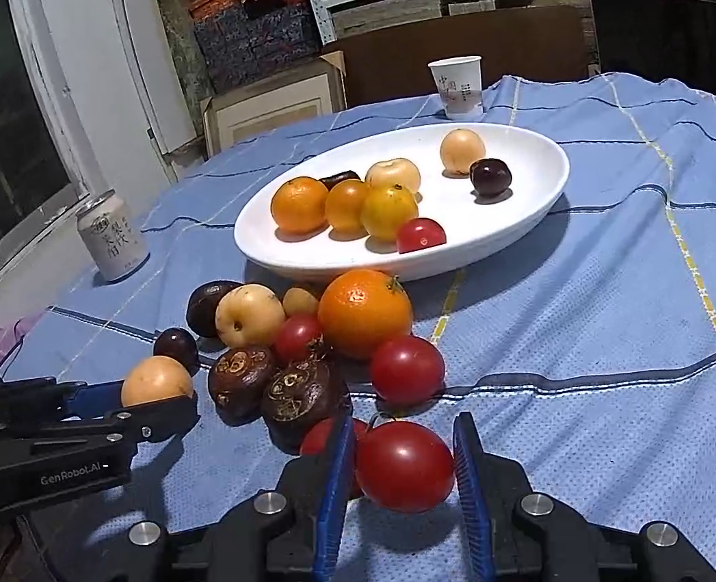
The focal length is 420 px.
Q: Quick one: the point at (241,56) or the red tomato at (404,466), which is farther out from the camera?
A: The more distant is the point at (241,56).
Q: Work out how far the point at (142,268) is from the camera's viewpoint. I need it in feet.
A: 1.4 feet.
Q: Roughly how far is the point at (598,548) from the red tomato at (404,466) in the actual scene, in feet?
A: Roughly 0.2 feet in a straight line.
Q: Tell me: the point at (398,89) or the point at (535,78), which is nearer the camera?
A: It looks like the point at (535,78) is nearer.
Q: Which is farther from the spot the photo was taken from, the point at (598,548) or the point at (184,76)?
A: It would be the point at (184,76).
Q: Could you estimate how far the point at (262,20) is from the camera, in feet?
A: It's 4.6 feet away.
